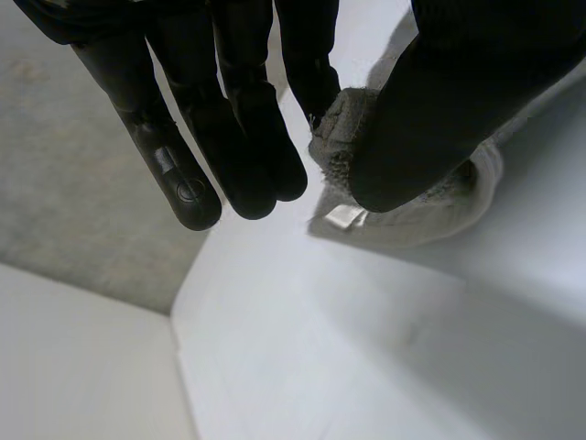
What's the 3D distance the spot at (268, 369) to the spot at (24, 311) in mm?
408
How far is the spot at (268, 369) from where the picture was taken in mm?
382
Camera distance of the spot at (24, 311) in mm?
534
